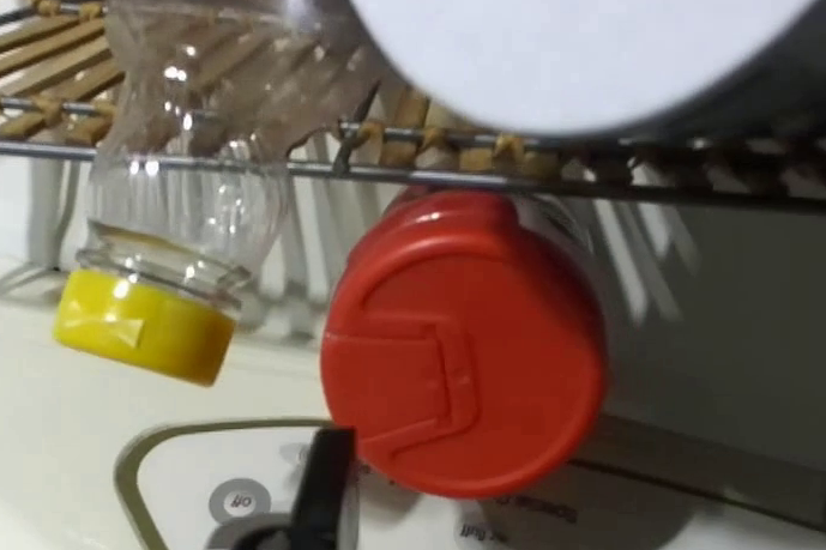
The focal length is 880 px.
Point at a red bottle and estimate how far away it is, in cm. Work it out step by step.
Pixel: (466, 351)
Edges: (458, 499), (471, 191)
Span in the image = sqrt((471 - 458)**2 + (499 - 191)**2) = 308 px
Physical span ~ 7.1 cm
Distance from the camera = focal length * physical span / span in the image = 880 * 7.1 / 308 = 20.3 cm
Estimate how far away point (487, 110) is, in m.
0.121
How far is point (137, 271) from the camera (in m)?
0.172
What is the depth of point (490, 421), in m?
0.196
